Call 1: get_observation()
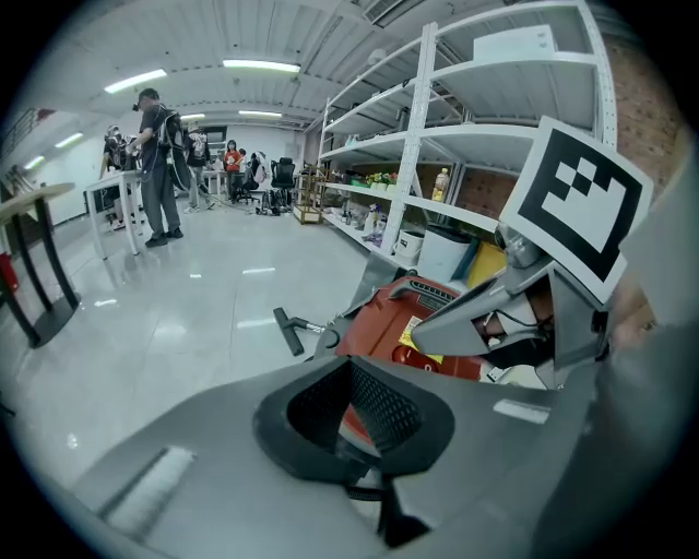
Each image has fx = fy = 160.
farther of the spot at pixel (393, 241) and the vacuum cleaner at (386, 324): the spot at pixel (393, 241)
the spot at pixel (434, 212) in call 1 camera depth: 137.0 cm
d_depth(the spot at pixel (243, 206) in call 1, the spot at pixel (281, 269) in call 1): 181.2 cm
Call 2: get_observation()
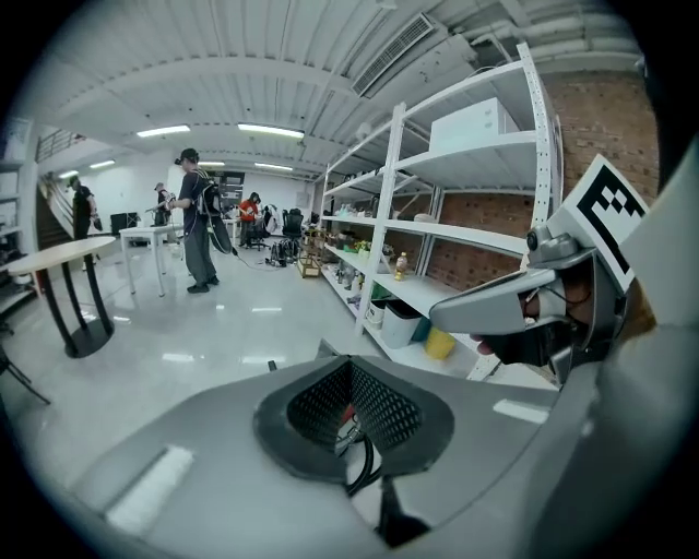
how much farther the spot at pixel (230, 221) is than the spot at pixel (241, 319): 191.7 cm
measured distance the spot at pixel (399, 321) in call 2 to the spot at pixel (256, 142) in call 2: 510.9 cm
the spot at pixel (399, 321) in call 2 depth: 96.6 cm
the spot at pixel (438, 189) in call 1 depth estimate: 80.7 cm
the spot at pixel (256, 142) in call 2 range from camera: 321.0 cm
